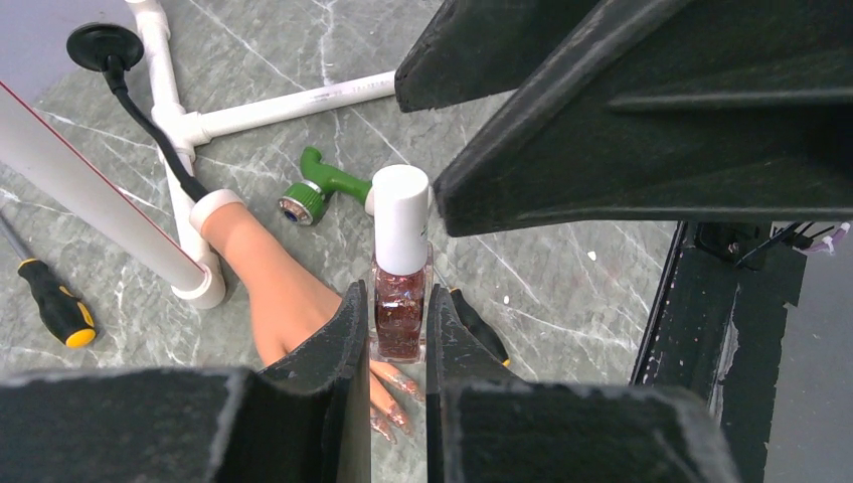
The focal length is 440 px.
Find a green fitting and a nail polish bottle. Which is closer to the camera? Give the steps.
Green fitting: at (303, 203), depth ≈ 41.5 cm
Nail polish bottle: at (400, 286), depth ≈ 13.0 cm
Comparison: 13.0 < 41.5
Answer: nail polish bottle
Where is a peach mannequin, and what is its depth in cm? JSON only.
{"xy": [294, 304], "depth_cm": 36.3}
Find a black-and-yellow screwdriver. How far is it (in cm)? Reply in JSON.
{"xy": [66, 317], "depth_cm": 36.6}
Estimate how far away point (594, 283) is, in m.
0.439
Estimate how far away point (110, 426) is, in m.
0.032
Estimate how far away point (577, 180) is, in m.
0.080
